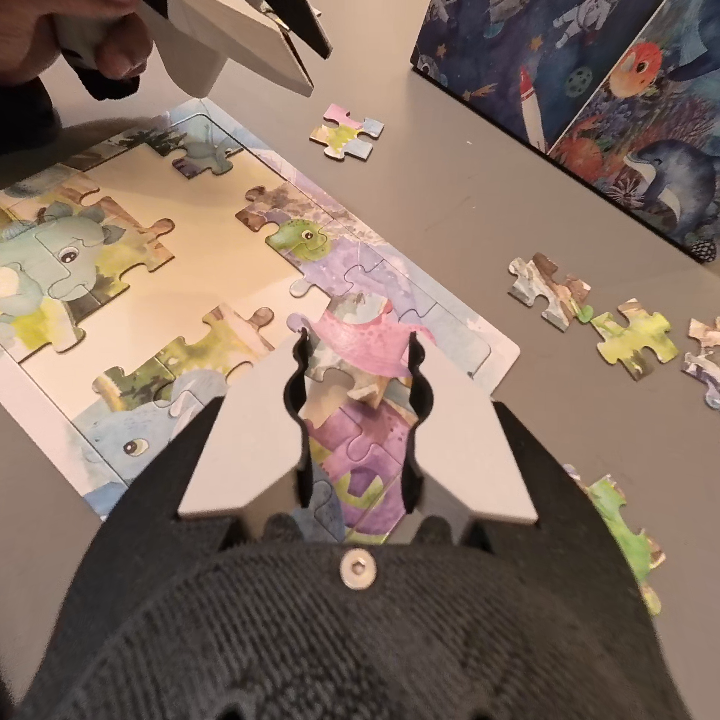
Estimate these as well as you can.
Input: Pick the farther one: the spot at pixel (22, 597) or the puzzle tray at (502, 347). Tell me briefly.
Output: That's the puzzle tray at (502, 347).
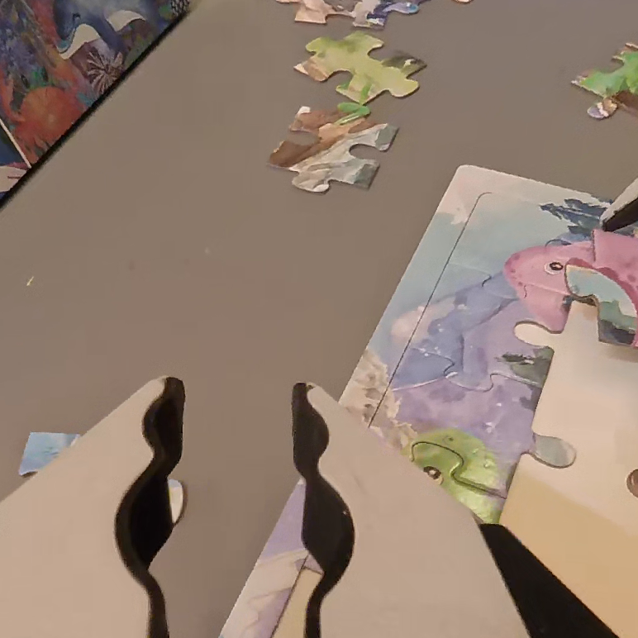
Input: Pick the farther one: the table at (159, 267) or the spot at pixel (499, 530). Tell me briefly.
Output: That's the table at (159, 267).
